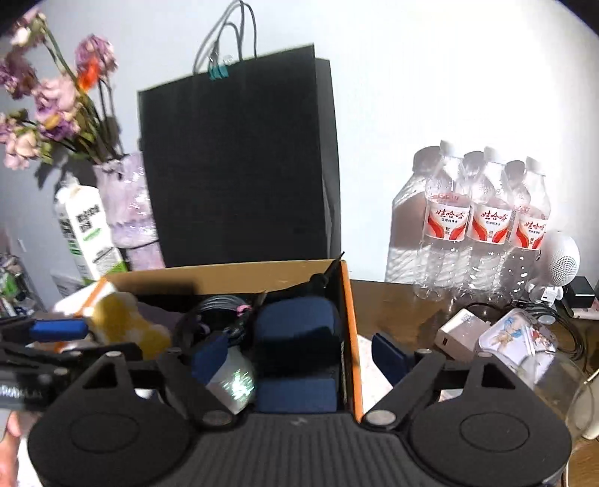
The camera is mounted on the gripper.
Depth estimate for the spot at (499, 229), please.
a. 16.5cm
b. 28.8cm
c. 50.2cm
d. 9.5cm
b.

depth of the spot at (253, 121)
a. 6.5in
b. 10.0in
b.

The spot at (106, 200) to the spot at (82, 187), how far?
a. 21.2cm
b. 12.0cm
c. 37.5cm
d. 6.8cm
d.

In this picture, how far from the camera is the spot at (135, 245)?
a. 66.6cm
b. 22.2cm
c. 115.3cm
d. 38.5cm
d.

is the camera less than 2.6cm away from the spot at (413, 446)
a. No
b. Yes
a.

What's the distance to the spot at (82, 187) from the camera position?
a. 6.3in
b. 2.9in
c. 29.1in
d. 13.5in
d.

